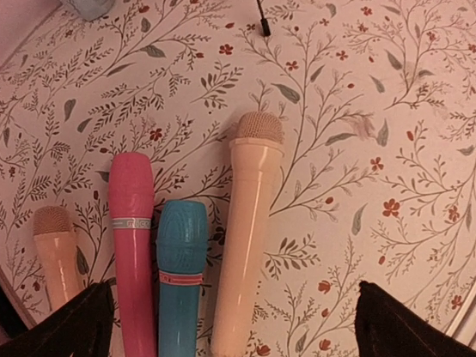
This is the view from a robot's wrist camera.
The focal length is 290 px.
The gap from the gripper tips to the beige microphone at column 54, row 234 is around 0.222 m.
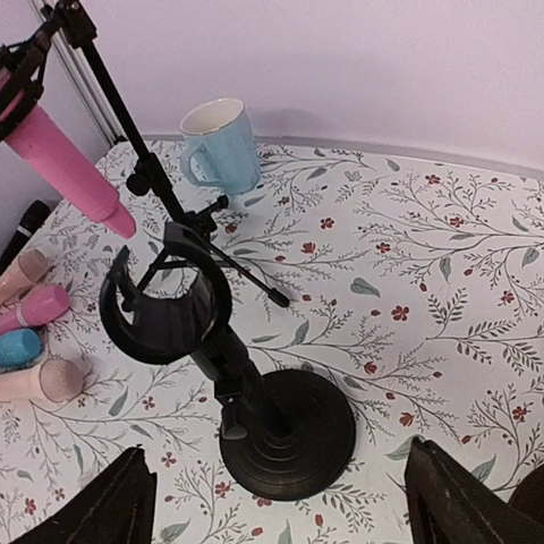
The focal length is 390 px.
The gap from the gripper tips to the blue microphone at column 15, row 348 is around 0.427 m.
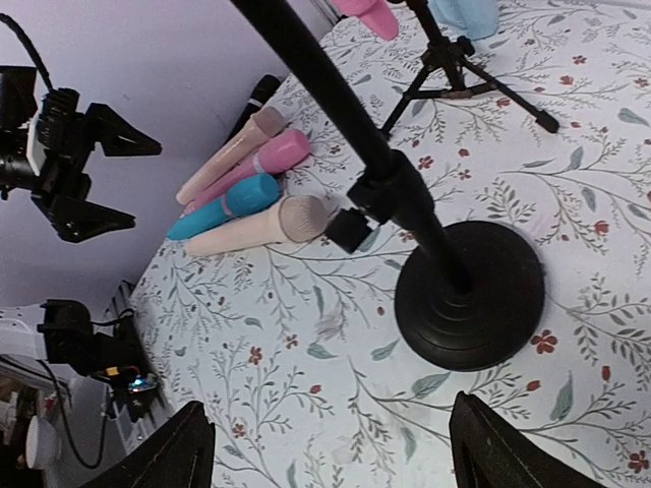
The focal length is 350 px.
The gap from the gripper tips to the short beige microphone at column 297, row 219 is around 0.243 m.
